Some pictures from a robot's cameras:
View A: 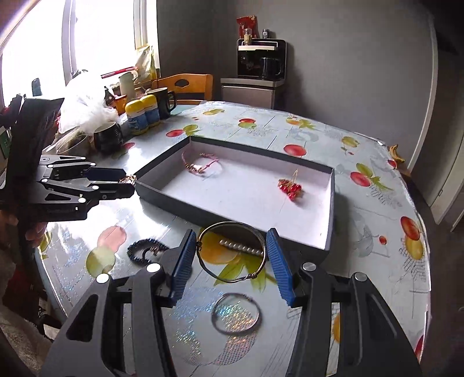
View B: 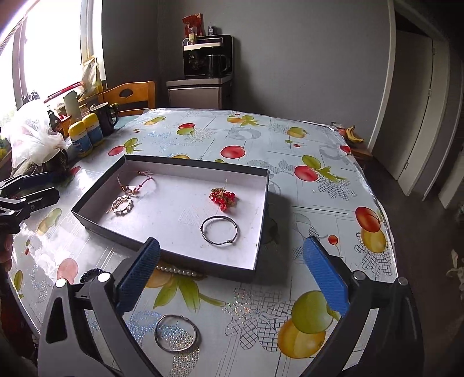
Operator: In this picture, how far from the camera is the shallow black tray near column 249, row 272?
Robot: about 15.9 cm
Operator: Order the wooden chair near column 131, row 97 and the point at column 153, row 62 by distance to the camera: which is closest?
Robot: the wooden chair near column 131, row 97
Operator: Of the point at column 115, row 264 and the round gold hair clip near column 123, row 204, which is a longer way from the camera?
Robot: the round gold hair clip near column 123, row 204
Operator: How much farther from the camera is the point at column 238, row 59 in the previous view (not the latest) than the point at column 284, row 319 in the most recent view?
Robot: 103.4 cm
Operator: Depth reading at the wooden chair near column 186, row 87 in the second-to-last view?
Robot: about 81.3 cm
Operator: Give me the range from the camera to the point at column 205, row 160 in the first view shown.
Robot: about 35.6 cm
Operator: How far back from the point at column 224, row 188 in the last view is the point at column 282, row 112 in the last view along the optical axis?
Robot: about 100.4 cm
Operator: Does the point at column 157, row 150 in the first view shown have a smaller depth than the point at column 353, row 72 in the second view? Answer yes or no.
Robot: yes
